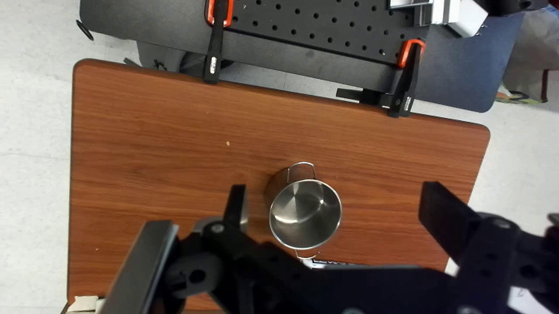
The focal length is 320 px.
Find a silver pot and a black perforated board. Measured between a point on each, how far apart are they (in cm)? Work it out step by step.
Silver pot: at (303, 202), depth ≈ 47.9 cm
Black perforated board: at (350, 27), depth ≈ 43.5 cm
Difference in the image plane ≈ 25.1 cm
Depth difference = 47.9 − 43.5 = 4.4 cm
Total distance = √(difference in the image plane² + depth difference²) = √(25.1² + 4.4²) = 25.5 cm
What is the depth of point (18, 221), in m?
1.258
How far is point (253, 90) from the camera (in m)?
0.429
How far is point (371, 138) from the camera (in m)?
0.473
